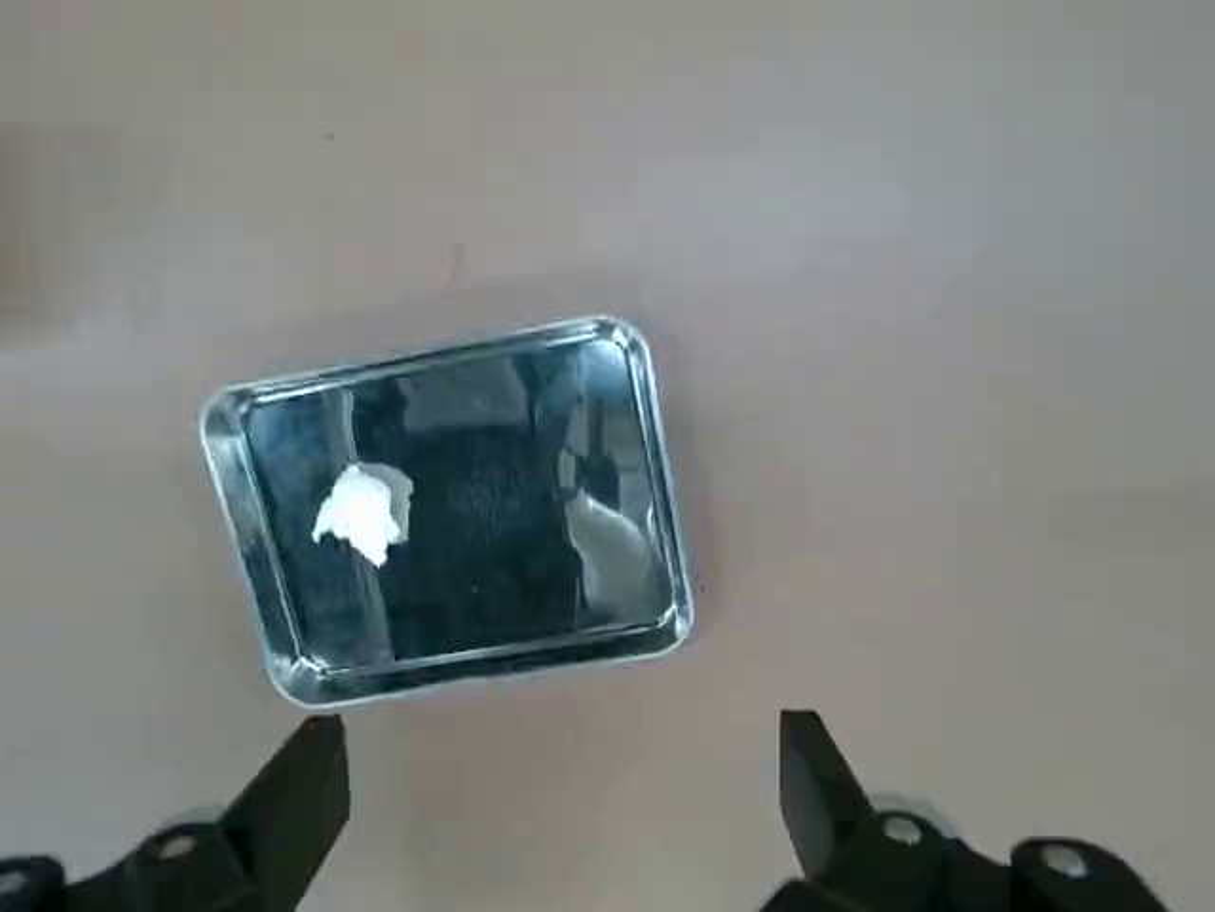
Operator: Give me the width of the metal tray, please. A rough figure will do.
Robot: 268 millimeters
